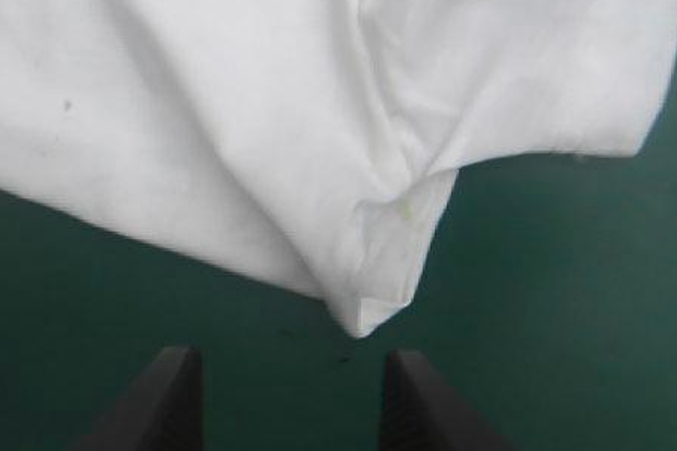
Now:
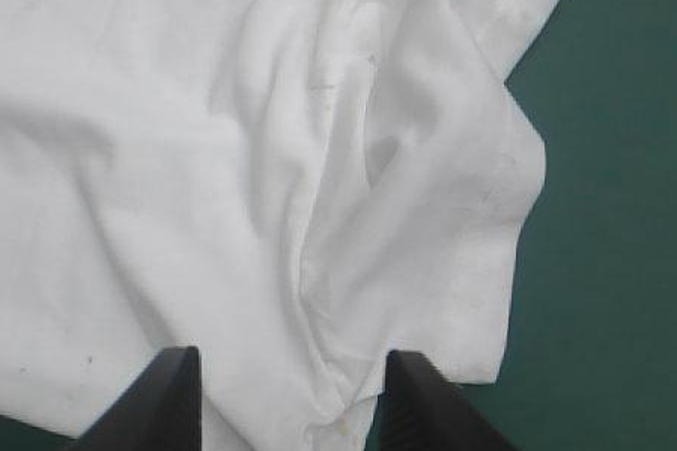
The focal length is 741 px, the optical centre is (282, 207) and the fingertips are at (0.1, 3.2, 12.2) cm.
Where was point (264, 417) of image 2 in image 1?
[297, 189]
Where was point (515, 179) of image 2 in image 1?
out of view
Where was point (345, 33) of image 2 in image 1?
out of view
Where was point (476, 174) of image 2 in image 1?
out of view
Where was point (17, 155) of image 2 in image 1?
out of view
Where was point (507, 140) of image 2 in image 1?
out of view
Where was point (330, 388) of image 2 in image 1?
[393, 153]
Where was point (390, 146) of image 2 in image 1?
out of view
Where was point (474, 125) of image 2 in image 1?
out of view
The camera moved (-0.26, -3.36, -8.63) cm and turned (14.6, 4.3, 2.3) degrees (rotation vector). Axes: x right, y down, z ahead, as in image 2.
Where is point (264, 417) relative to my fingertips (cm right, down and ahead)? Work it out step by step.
Match in image 1: (297, 189)
Lens distortion: small
With the camera's turn undone = (297, 189) rotated by (-14.6, -4.3, -2.3) degrees = (244, 382)
Disparity in y = 382 - 417 = -35 px
Pixels from centre = 382 - 207 = 175 px
Depth = (focal length * move down - pixels from centre * move ahead) / disparity = (741 * (-3.36) - 175 * (-8.63)) / (-35) = (-2489.76 - (-1510.25)) / (-35) = -979.51 / (-35) = 28.0 cm
Right of the camera = (x - centre x) * depth / focal length = (264 - 282) * 28.0 / 741 = -0.7 cm
Down from the camera = (y - centre y) * depth / focal length = (417 - 207) * 28.0 / 741 = 7.9 cm
From the fingertips = (right, down, depth) - fingertips = (-0.7, 7.9, 28.0) - (0.1, 3.2, 12.2) = (-0.8, 4.7, 15.8) cm
Would the fingertips close on that exact spot? no
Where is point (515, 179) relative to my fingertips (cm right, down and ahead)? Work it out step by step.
Match in image 1: out of view, so can't triangulate
Depth: about 27.9 cm
Right of the camera = (x - centre x) * depth / focal length = (515 - 282) * 27.9 / 741 = 8.8 cm
Down from the camera = (y - centre y) * depth / focal length = (179 - 207) * 27.9 / 741 = -1.1 cm
From the fingertips = (right, down, depth) - fingertips = (8.8, -1.1, 27.9) - (0.1, 3.2, 12.2) = (8.7, -4.3, 15.7) cm
Would the fingertips close on that exact spot? no
